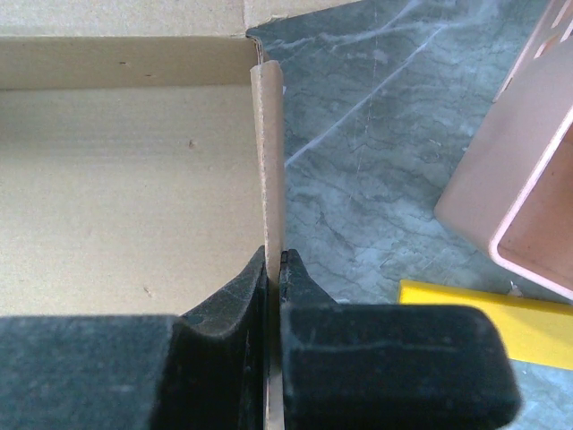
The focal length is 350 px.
Facing the lens head-on, would the box at (141, 105) be off to your left or right?
right
If you counted objects on each side of the photo's vertical midline, which side's count, left or right, would leave out the box at (141, 105)?
right
